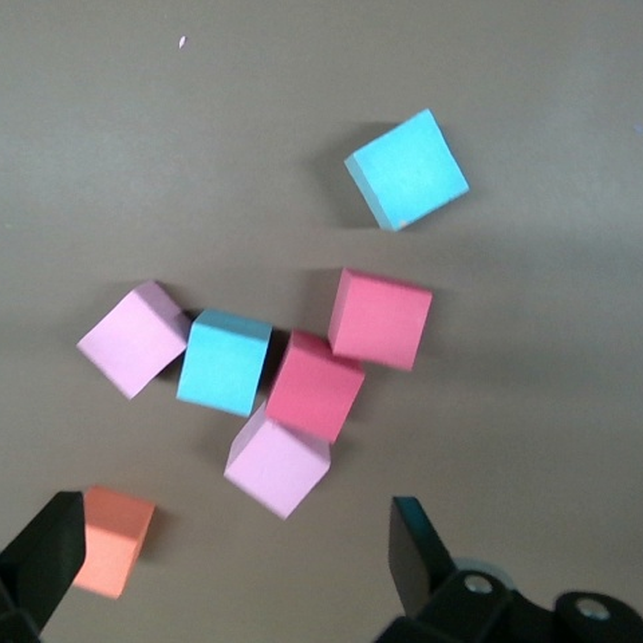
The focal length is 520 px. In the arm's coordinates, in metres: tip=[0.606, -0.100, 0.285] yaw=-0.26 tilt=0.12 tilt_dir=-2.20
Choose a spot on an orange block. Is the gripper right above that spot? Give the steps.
Orange block: at (115, 516)
Going straight down, the gripper lands at: (269, 349)
Gap right in the picture: about -0.141 m
Gap up in the picture: about -0.159 m
Picture right, in the arm's axes = (cos(yaw), sin(yaw)) = (cos(-0.26), sin(-0.26)) = (0.966, -0.257)
Picture up, in the arm's axes = (-sin(yaw), cos(yaw)) = (0.257, 0.966)
Move = gap right * picture right + gap up * picture up = -0.141 * (0.966, -0.257) + (-0.159) * (0.257, 0.966) = (-0.177, -0.117) m
New position = tip + move = (0.606, -0.100) + (-0.177, -0.117) = (0.429, -0.217) m
Distance to move = sqrt((-0.177)^2 + (-0.117)^2) = 0.212 m
Lined up (within 0.02 m)? 0.212 >= 0.02, so no
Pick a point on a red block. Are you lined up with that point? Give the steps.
Red block: at (315, 389)
Going straight down, the gripper lands at: (269, 349)
Gap right in the picture: about 0.034 m
Gap up in the picture: about -0.031 m
Picture right, in the arm's axes = (cos(yaw), sin(yaw)) = (cos(-0.26), sin(-0.26)) = (0.966, -0.257)
Picture up, in the arm's axes = (-sin(yaw), cos(yaw)) = (0.257, 0.966)
Move = gap right * picture right + gap up * picture up = 0.034 * (0.966, -0.257) + (-0.031) * (0.257, 0.966) = (0.025, -0.039) m
New position = tip + move = (0.606, -0.100) + (0.025, -0.039) = (0.631, -0.139) m
Distance to move = sqrt(0.025^2 + (-0.039)^2) = 0.046 m
Lined up (within 0.02 m)? 0.046 >= 0.02, so no
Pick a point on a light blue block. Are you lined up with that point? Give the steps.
Light blue block: at (407, 174)
Going straight down, the gripper lands at: (269, 349)
Gap right in the picture: about 0.097 m
Gap up in the picture: about 0.125 m
Picture right, in the arm's axes = (cos(yaw), sin(yaw)) = (cos(-0.26), sin(-0.26)) = (0.966, -0.257)
Picture up, in the arm's axes = (-sin(yaw), cos(yaw)) = (0.257, 0.966)
Move = gap right * picture right + gap up * picture up = 0.097 * (0.966, -0.257) + 0.125 * (0.257, 0.966) = (0.126, 0.096) m
New position = tip + move = (0.606, -0.100) + (0.126, 0.096) = (0.732, -0.004) m
Distance to move = sqrt(0.126^2 + 0.096^2) = 0.158 m
Lined up (within 0.02 m)? 0.158 >= 0.02, so no
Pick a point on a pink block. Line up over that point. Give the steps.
Pink block: at (139, 338)
Going straight down, the gripper lands at: (269, 349)
Gap right in the picture: about -0.099 m
Gap up in the picture: about 0.010 m
Picture right, in the arm's axes = (cos(yaw), sin(yaw)) = (cos(-0.26), sin(-0.26)) = (0.966, -0.257)
Picture up, in the arm's axes = (-sin(yaw), cos(yaw)) = (0.257, 0.966)
Move = gap right * picture right + gap up * picture up = -0.099 * (0.966, -0.257) + 0.010 * (0.257, 0.966) = (-0.093, 0.035) m
New position = tip + move = (0.606, -0.100) + (-0.093, 0.035) = (0.513, -0.065) m
Distance to move = sqrt((-0.093)^2 + 0.035^2) = 0.099 m
Lined up to begin with (within 0.02 m)? 0.099 >= 0.02, so no
